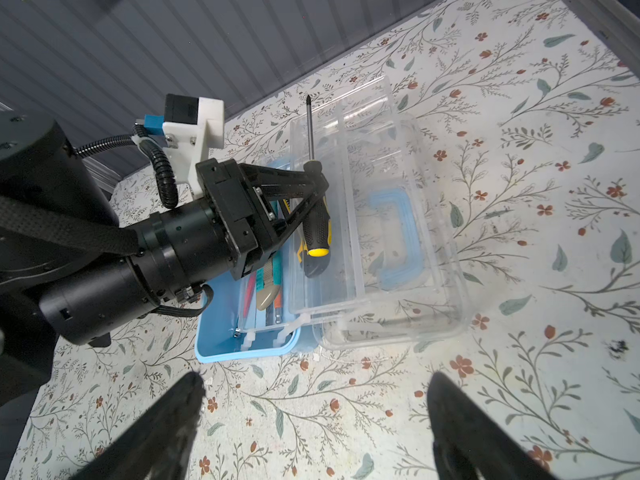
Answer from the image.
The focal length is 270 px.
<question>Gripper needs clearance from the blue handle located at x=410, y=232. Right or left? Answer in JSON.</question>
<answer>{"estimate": "left"}</answer>
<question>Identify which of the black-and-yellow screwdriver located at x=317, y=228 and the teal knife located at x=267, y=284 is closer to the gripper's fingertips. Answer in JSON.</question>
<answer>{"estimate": "black-and-yellow screwdriver"}</answer>
